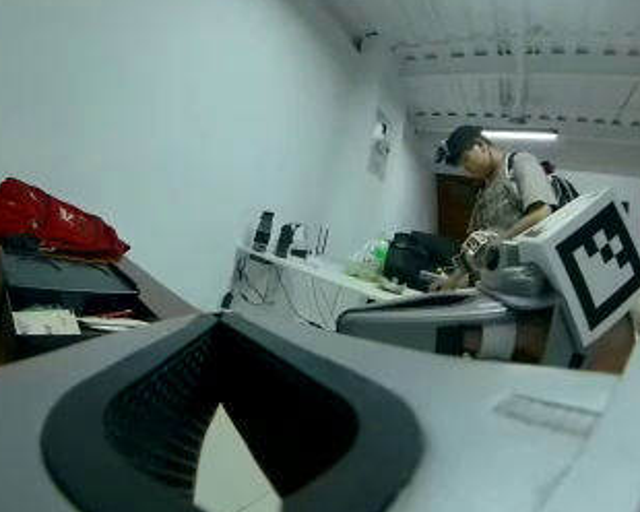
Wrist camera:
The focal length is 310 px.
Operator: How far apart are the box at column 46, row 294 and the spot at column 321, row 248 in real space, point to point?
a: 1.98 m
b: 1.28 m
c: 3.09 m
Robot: a
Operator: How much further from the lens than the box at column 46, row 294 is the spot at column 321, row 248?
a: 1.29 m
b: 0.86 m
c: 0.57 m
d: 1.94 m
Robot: d
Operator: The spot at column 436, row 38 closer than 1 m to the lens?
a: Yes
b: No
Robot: b
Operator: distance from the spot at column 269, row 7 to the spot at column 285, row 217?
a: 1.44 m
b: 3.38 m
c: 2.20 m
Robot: a
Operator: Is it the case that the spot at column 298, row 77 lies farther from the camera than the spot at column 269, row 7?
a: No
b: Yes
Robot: b
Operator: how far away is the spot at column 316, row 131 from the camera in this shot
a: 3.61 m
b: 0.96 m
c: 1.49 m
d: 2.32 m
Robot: d
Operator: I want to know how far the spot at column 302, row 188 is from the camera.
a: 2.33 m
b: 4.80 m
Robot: a
